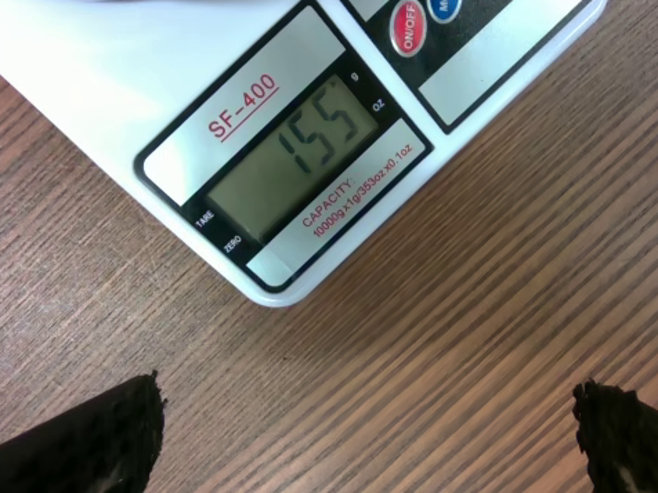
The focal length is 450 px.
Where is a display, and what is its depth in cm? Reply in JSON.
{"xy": [295, 159], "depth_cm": 13.0}
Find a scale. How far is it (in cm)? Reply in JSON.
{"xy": [271, 111], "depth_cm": 12.5}
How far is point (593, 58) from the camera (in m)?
0.157
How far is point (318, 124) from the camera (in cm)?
12.9
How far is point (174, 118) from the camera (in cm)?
12.0
